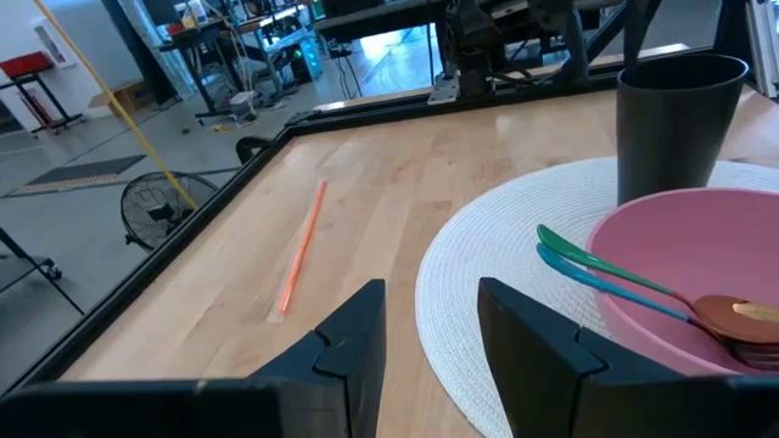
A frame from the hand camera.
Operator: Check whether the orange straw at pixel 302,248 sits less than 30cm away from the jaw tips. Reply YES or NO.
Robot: NO
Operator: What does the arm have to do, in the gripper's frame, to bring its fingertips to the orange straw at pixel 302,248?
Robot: left: 11.5cm, down: 12.7cm, forward: 32.0cm
